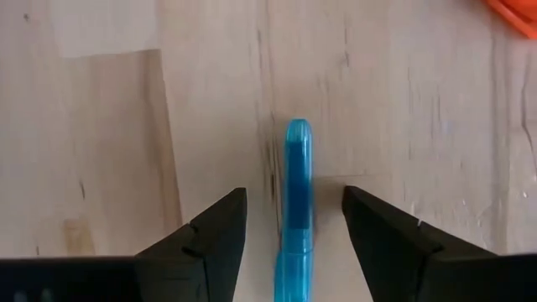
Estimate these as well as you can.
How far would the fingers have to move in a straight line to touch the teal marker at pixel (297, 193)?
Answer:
14mm
